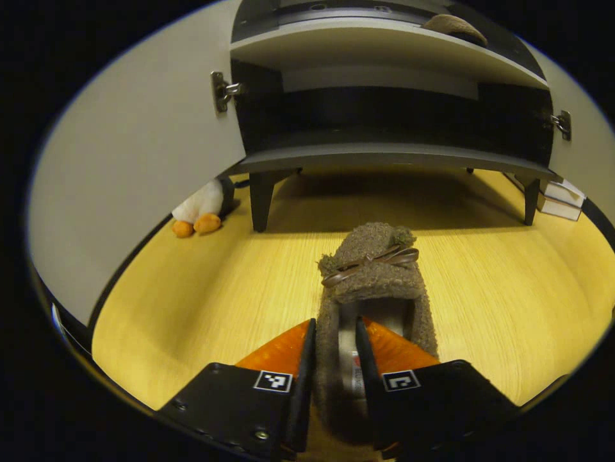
Input: please estimate depth for pixel (186, 160)
In meters, please.
Output: 0.152
Input: Looking at this photo, is the brown fuzzy slipper near (374, 269) farther from the camera than the penguin plush toy near (201, 208)? True or false?
Output: false
Input: Along the viewing direction, how far away is the wooden floor near (201, 301), in meters?
Output: 0.227
Input: How far from the camera would you say the shoe cabinet near (393, 154) is, in meters?
Output: 0.185
Input: Which is more close to camera, pixel (343, 114) or pixel (259, 359)?
Output: pixel (259, 359)
Input: What's the length of the vector from the brown fuzzy slipper near (374, 269) to the shoe cabinet near (393, 154), in meters?
Output: 0.141
Input: If I drew a straight line from the penguin plush toy near (201, 208) to pixel (325, 335), how long would it be, in meters?
Output: 0.325
